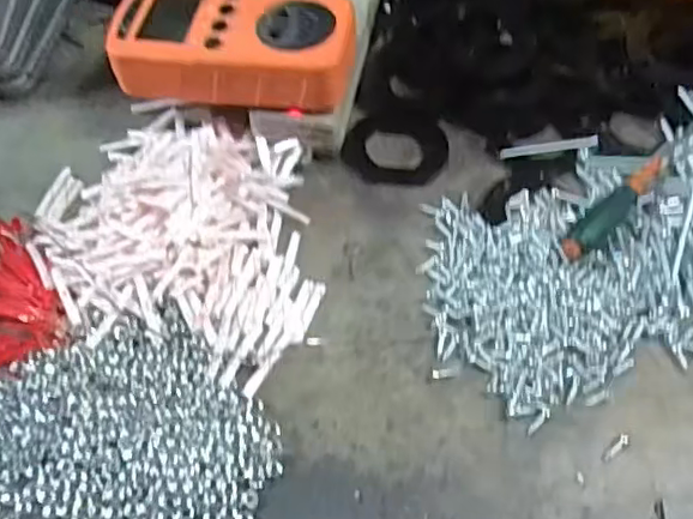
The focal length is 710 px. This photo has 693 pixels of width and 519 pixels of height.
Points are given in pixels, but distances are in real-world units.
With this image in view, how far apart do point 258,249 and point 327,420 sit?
0.323 feet

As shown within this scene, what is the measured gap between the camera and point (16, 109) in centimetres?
42.7

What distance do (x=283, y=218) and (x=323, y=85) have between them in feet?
0.237

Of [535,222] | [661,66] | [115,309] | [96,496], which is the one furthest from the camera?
[661,66]

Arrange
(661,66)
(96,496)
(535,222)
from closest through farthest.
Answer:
1. (96,496)
2. (535,222)
3. (661,66)

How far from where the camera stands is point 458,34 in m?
0.444

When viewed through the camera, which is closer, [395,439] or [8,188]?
[395,439]

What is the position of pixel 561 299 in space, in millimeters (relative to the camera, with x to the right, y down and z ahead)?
(107, 20, 356)

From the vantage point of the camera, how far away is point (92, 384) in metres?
0.324

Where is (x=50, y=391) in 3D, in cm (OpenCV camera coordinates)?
(-13.8, 6.2, 32.3)

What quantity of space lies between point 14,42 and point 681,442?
415mm

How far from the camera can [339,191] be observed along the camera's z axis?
0.399 meters

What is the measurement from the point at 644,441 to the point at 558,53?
0.791 feet

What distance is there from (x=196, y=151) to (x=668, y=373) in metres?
0.260

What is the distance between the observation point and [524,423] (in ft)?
1.059

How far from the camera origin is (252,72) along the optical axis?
1.211 ft

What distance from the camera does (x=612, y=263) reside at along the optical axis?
0.365m

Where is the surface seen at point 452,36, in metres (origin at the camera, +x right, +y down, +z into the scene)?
(0.065, -0.136, 0.443)

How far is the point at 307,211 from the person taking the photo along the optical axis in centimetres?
38.7

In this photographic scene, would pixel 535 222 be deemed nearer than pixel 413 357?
No

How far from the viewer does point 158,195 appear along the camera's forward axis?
0.361 meters

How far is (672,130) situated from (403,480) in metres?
0.254

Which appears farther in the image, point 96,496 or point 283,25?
point 283,25
